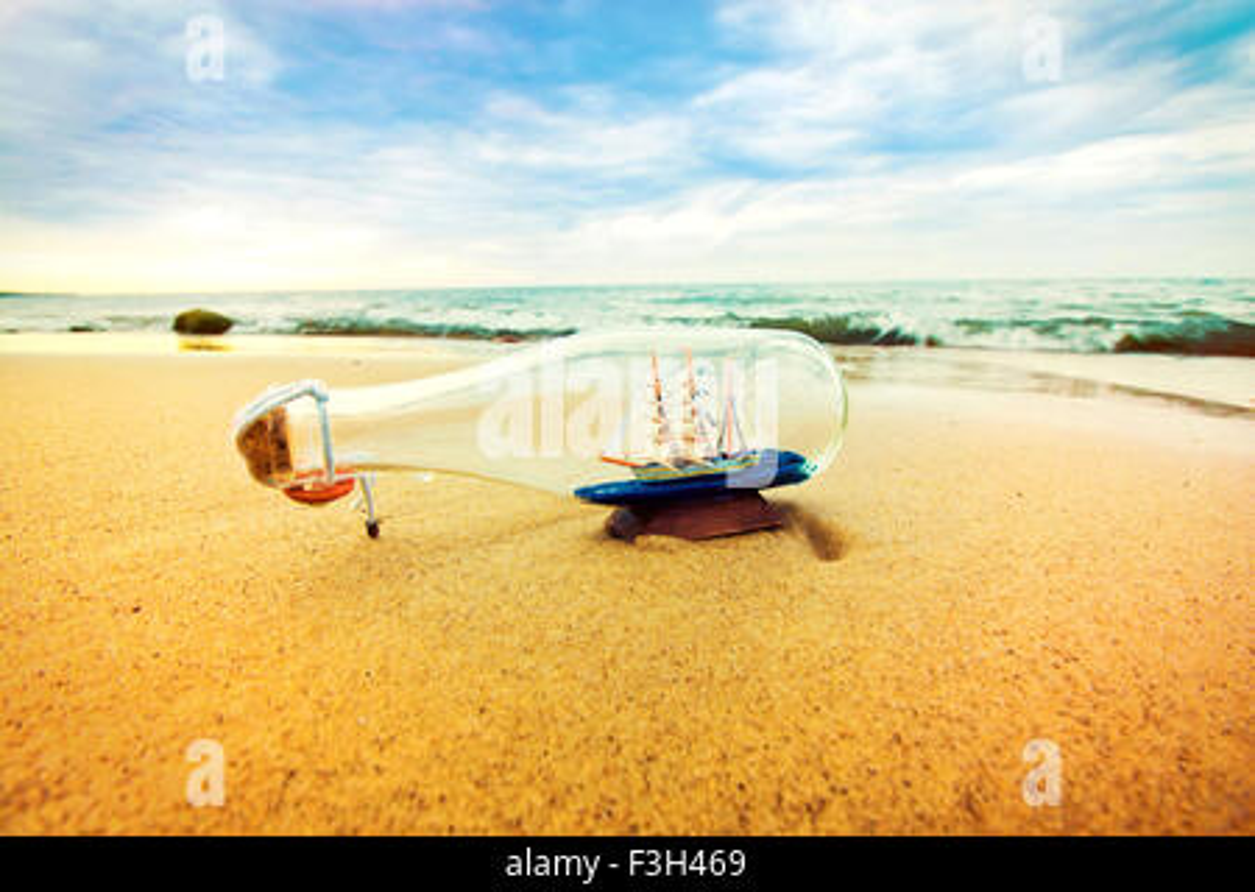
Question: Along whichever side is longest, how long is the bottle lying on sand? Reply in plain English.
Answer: Taking its longest dimension, the bottle lying on sand measures about 21.0 centimetres.

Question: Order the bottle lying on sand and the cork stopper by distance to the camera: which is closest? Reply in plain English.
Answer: Between the cork stopper and the bottle lying on sand, the nearer to the camera turns out to be the cork stopper.

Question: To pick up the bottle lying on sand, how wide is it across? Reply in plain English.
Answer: The physical width of the bottle lying on sand comes out to 5.4 centimetres.

